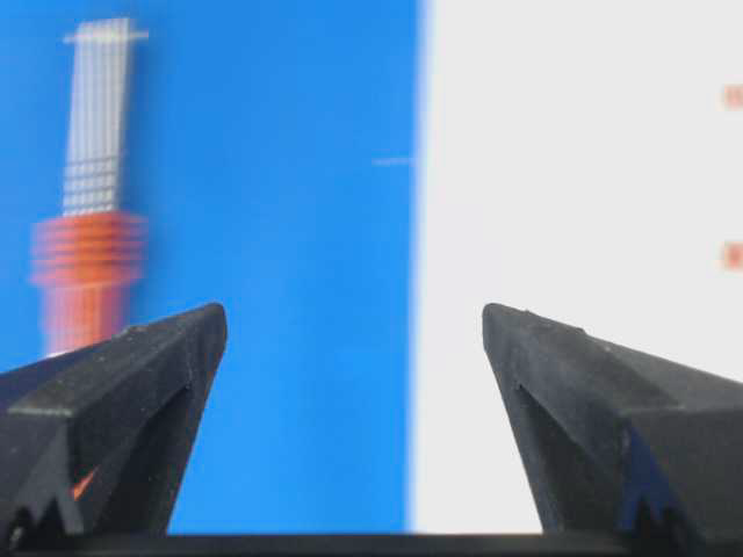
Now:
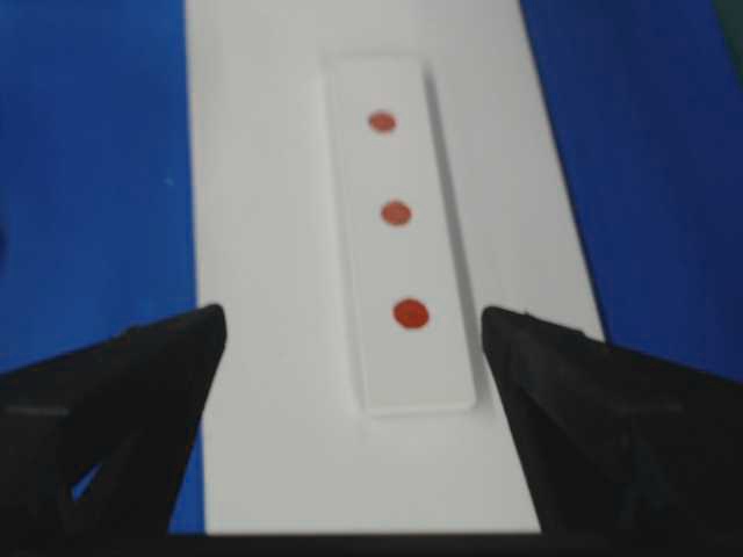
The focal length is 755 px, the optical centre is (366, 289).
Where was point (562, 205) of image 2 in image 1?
out of view
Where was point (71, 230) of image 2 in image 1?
[242, 237]
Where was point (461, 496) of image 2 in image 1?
out of view
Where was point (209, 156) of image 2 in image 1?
[433, 115]
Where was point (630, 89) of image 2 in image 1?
out of view
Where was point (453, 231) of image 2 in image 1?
out of view
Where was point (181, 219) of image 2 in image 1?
[397, 223]
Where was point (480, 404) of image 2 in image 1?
out of view
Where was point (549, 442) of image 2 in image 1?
on the gripper
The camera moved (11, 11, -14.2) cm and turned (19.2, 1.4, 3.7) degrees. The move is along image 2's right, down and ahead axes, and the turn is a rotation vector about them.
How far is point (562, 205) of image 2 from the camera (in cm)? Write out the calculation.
Same point in image 1: out of view, so can't triangulate
Depth ≈ 45.8 cm
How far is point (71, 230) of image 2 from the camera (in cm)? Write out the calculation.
Same point in image 1: (242, 237)
Lens distortion: small
With the camera's turn undone = (242, 237) rotated by (-19.2, -1.4, -3.7) degrees = (223, 504)
Parallax in y = 504 - 230 = 274 px
Pixels from centre = 504 - 289 = 215 px
Depth = (focal length · move down - pixels from centre · move ahead) / parallax = (755 · 11 - 215 · (-14.2)) / 274 = (8305 - (-3053)) / 274 = 11358 / 274 = 41.5 cm
